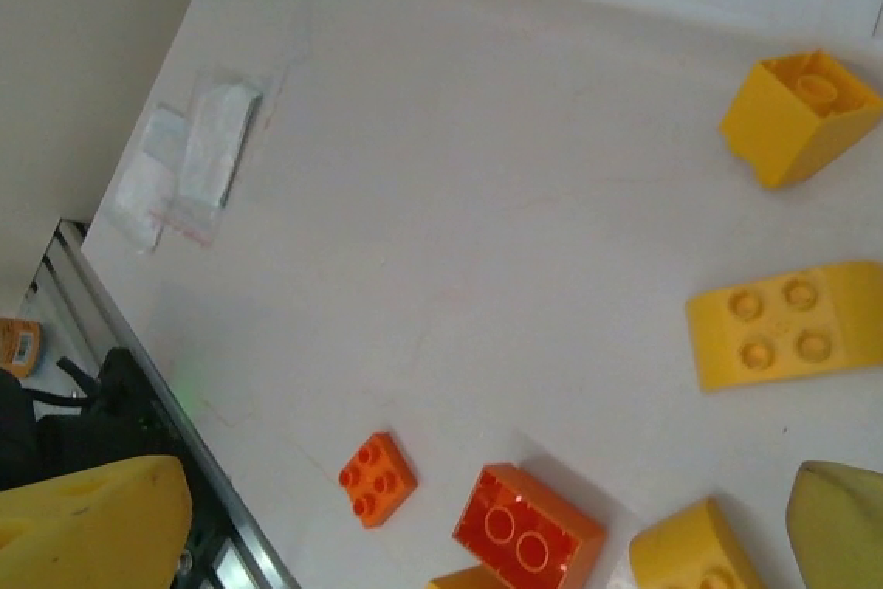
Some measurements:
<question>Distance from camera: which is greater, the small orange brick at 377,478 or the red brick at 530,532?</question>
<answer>the small orange brick</answer>
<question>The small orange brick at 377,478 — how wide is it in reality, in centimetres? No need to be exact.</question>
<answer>3 cm</answer>
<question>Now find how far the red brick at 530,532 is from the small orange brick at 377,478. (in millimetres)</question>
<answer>87 mm</answer>
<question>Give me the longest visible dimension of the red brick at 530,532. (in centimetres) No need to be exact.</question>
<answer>5 cm</answer>
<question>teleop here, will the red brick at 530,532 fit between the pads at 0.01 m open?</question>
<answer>no</answer>
